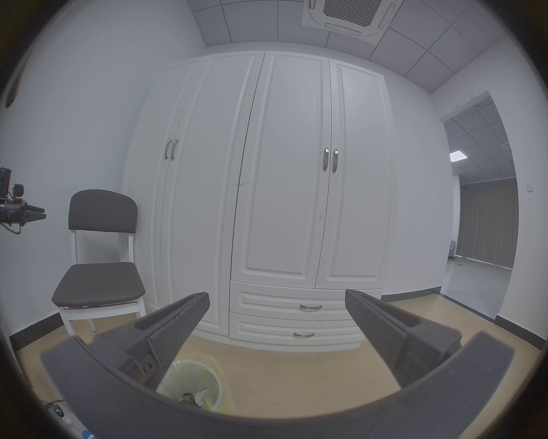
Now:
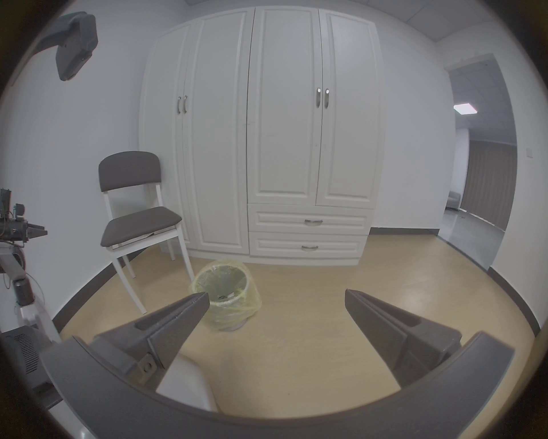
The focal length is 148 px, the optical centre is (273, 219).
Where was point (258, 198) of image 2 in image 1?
[244, 276]
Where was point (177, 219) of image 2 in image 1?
[140, 293]
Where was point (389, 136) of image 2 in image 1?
[391, 198]
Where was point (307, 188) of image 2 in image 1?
[305, 268]
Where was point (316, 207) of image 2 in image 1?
[315, 291]
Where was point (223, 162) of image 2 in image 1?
[205, 227]
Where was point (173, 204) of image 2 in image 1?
[144, 261]
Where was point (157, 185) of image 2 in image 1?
[131, 236]
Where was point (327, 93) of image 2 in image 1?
[336, 153]
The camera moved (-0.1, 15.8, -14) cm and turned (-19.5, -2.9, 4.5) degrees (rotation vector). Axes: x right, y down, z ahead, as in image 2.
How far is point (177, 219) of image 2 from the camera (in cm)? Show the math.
Same point in image 1: (140, 293)
Lens distortion: too large to triangulate
Depth ≈ 62.3 cm
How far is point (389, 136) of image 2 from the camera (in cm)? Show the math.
Same point in image 1: (391, 198)
Lens distortion: too large to triangulate
Depth ≈ 109.7 cm
